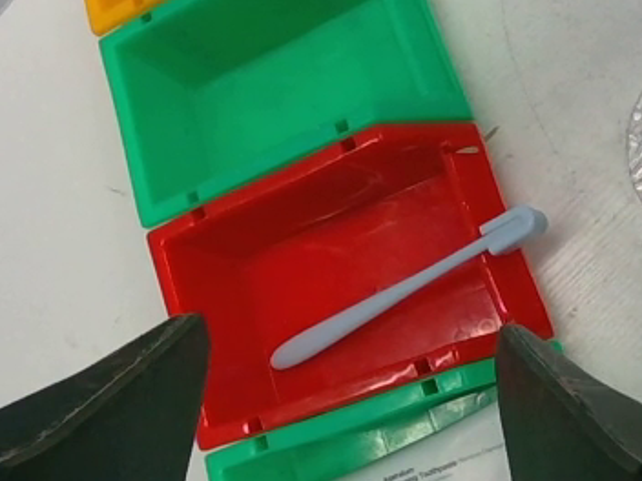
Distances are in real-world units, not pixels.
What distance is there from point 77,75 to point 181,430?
46.0 centimetres

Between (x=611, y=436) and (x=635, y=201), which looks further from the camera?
(x=635, y=201)

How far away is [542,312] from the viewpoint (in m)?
0.344

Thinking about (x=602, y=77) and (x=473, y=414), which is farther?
(x=602, y=77)

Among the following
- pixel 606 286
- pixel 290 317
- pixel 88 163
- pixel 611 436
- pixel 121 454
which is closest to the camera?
pixel 611 436

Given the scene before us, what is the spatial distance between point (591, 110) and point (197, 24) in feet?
0.748

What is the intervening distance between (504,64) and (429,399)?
0.201 meters

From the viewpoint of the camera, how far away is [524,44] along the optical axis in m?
0.401

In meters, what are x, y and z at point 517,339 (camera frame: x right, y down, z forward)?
(0.036, 0.018, 0.128)

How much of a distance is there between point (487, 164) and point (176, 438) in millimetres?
272

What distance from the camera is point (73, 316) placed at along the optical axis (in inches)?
19.98

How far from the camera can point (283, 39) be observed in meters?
0.454

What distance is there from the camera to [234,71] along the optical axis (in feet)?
1.551

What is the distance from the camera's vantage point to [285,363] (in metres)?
0.419

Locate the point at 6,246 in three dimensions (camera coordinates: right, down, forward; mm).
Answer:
(-231, 5, 544)

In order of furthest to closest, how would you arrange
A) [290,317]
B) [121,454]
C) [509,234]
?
1. [290,317]
2. [509,234]
3. [121,454]

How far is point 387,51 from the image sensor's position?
16.83 inches

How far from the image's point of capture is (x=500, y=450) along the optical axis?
0.330 m

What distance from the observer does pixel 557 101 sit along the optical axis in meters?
0.389

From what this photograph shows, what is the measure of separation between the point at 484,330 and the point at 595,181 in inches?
3.92

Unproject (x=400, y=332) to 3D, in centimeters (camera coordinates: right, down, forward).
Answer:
(4.5, 5.2, 40.0)

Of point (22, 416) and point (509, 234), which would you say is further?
point (509, 234)

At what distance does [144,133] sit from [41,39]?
0.686ft
